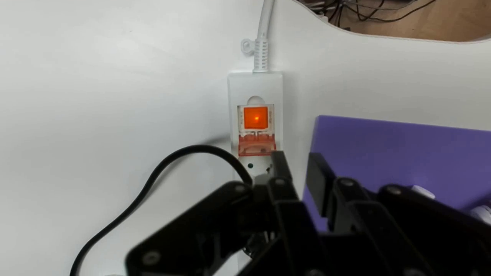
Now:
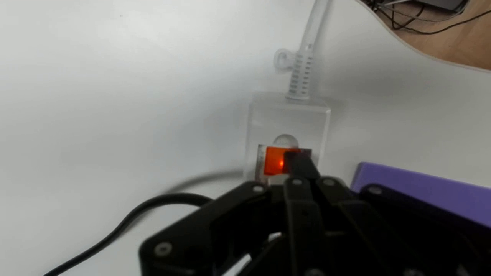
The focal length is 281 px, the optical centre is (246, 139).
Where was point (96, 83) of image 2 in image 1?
[115, 80]
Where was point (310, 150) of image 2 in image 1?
[273, 105]
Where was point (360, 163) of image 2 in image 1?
[318, 116]
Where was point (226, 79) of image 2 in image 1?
[209, 66]
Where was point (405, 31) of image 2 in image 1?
[371, 21]
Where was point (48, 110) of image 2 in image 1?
[81, 105]
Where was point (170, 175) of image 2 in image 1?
[176, 144]
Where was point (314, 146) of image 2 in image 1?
[276, 101]
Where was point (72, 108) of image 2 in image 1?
[99, 102]
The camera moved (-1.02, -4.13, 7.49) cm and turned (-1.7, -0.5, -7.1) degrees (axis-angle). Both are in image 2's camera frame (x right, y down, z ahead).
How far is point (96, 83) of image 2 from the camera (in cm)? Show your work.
Same point in image 1: (115, 80)
Lens distortion: small
Corrected for the turn = (115, 80) rotated by (1.7, 0.5, 7.1) degrees = (126, 56)
Disparity in x = 126 - 96 = 30 px
Pixels from centre = 126 - 246 = -120 px
Depth = (focal length × move right - pixels from centre × move ahead) / disparity = (281 × (-1.02) - (-120) × 7.49) / 30 = (-286.62 - (-898.8)) / 30 = 612.18 / 30 = 20.4 cm
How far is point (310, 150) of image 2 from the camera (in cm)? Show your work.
Same point in image 1: (273, 105)
Lens distortion: small
Corrected for the turn = (273, 105) rotated by (1.7, 0.5, 7.1) degrees = (280, 100)
Disparity in y = 100 - 150 = -50 px
Pixels from centre = 100 - 139 = -39 px
Depth = (focal length × move down - pixels from centre × move ahead) / disparity = (281 × (-4.13) - (-39) × 7.49) / (-50) = (-1160.53 - (-292.11)) / (-50) = -868.42 / (-50) = 17.4 cm
